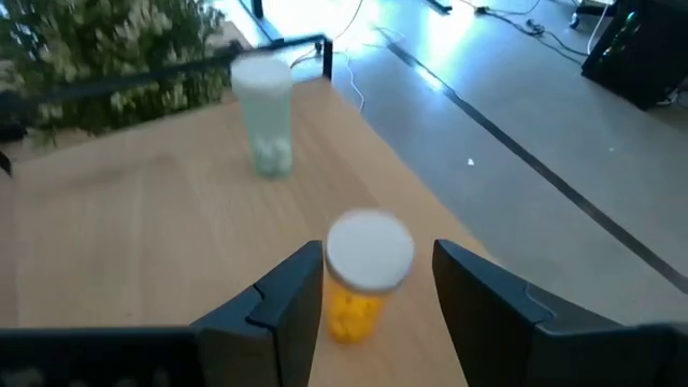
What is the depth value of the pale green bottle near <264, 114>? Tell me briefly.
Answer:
16.5cm.
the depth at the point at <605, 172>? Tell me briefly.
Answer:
The camera is 168.0cm from the point at <605, 172>.
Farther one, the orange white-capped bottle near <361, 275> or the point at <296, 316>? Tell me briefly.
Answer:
It's the orange white-capped bottle near <361, 275>.
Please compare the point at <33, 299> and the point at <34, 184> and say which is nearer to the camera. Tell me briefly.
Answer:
The point at <33, 299>, by the look of it.
